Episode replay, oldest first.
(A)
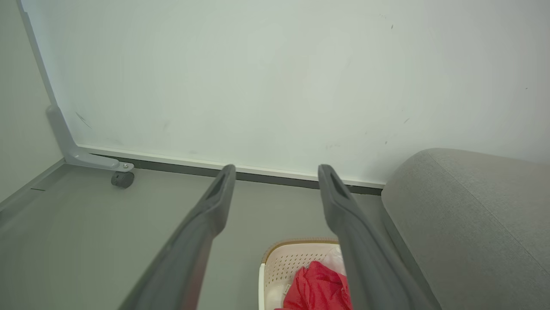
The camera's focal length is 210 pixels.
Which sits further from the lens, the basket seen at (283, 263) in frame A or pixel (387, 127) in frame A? Pixel (387, 127) in frame A
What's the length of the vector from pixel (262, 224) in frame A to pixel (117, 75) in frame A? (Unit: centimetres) 61.2 cm
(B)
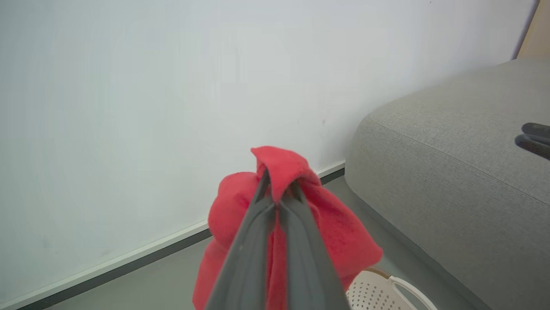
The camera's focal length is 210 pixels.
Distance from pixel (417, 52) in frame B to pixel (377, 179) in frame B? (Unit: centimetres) 49.8 cm
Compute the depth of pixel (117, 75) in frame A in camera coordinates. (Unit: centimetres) 56.8 cm
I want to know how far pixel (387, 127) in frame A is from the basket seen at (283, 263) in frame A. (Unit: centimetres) 54.7 cm
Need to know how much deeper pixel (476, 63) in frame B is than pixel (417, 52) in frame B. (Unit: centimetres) 18.2 cm
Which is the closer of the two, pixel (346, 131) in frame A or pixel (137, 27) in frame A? Pixel (137, 27) in frame A
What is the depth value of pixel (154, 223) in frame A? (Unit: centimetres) 59.1 cm
